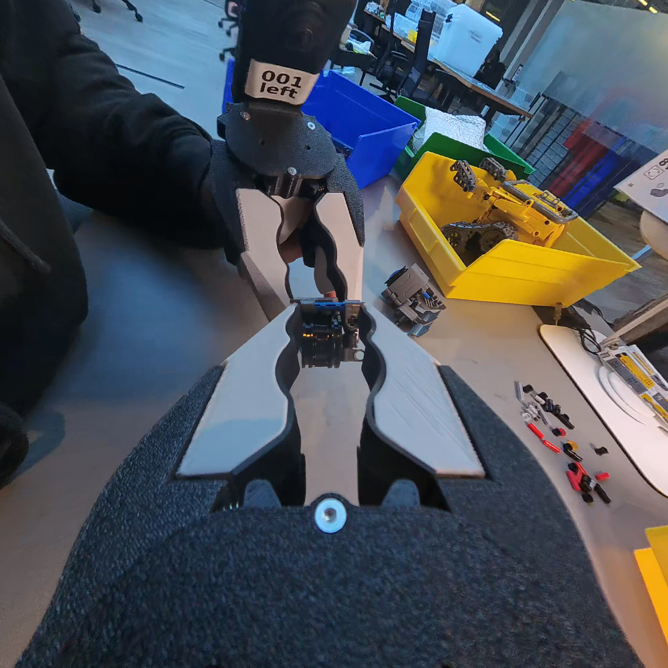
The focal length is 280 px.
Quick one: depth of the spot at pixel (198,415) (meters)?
~0.075 metres
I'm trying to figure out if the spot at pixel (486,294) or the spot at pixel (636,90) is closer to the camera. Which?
the spot at pixel (486,294)
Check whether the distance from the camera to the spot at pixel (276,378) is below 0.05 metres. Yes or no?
no
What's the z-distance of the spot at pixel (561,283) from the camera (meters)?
~0.396 metres
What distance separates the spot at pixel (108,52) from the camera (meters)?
~2.214 metres
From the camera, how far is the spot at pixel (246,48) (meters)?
~0.142 metres
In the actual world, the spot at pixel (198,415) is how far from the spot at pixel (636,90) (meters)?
~5.527 metres
